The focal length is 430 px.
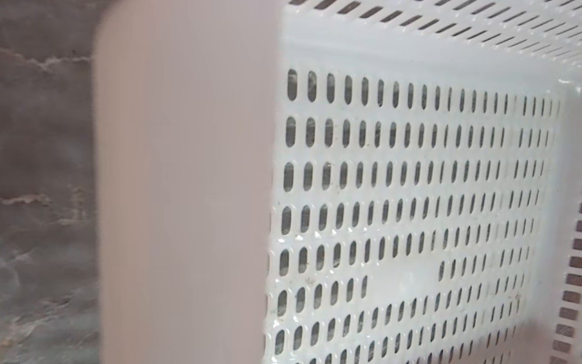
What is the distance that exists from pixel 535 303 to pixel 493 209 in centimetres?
9.0

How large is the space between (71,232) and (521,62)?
0.231 metres

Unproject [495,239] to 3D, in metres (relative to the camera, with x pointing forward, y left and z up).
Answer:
(0.272, -0.108, -0.032)

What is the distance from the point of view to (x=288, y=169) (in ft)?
0.564

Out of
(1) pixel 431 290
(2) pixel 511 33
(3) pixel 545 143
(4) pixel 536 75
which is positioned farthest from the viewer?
(3) pixel 545 143

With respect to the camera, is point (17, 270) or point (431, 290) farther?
point (431, 290)

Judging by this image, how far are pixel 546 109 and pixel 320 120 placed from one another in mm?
170

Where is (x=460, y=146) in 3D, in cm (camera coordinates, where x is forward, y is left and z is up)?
(23.9, -7.8, 1.4)

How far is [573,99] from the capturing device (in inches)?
12.07

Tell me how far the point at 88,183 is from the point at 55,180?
0.034ft

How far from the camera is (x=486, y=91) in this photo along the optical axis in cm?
24.8

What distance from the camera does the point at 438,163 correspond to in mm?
229

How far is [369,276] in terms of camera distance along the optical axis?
0.680 feet

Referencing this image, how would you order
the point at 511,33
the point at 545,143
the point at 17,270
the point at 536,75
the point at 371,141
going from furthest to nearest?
1. the point at 545,143
2. the point at 536,75
3. the point at 511,33
4. the point at 371,141
5. the point at 17,270

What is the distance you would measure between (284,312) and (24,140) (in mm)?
115

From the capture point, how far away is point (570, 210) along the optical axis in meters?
0.309

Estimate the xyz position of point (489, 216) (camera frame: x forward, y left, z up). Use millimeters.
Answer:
(264, -101, -19)

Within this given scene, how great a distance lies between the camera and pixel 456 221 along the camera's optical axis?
24.4cm

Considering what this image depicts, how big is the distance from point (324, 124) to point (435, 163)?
73mm

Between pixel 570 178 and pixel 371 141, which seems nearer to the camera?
pixel 371 141

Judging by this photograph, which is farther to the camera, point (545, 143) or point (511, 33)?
point (545, 143)

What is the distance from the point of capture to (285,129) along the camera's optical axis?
0.559ft

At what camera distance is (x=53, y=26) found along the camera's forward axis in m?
0.117
